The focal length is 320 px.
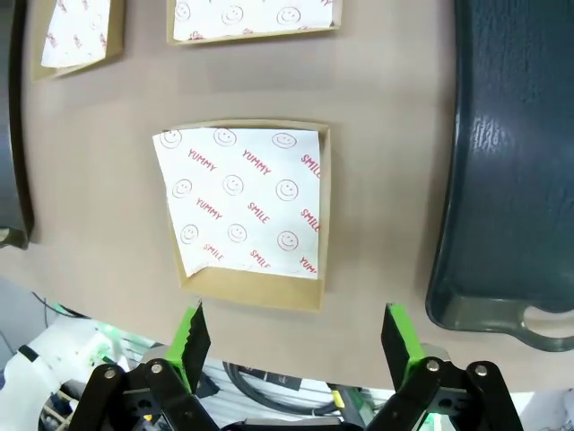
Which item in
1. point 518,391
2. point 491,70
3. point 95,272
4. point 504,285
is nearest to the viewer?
point 491,70

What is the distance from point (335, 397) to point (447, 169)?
399mm

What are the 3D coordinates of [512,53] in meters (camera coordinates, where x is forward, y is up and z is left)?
(0.171, 0.123, -0.163)

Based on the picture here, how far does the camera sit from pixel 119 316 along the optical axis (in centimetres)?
37.0

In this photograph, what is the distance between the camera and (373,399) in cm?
47.4

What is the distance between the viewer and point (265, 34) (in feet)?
0.703

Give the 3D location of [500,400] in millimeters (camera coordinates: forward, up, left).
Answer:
(68, -50, -60)

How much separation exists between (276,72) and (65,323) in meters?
0.661

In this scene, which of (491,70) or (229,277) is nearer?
(491,70)

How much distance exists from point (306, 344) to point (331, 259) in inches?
3.90

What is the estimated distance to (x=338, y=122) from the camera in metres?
0.231

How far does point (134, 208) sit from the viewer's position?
304 mm

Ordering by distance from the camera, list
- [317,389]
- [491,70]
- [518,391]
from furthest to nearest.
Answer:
[317,389], [518,391], [491,70]

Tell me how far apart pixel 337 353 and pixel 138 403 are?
24.7 cm

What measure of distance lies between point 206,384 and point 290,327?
37.5cm

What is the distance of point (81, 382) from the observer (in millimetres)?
559

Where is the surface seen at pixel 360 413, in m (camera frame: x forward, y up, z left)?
(0.468, -0.316, -0.121)

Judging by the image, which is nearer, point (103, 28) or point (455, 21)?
point (455, 21)

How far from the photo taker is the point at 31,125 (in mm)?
310

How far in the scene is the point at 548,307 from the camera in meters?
0.223

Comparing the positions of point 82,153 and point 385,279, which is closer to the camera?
point 385,279

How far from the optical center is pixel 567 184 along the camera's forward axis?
0.189 m

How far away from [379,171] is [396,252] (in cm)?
6.8
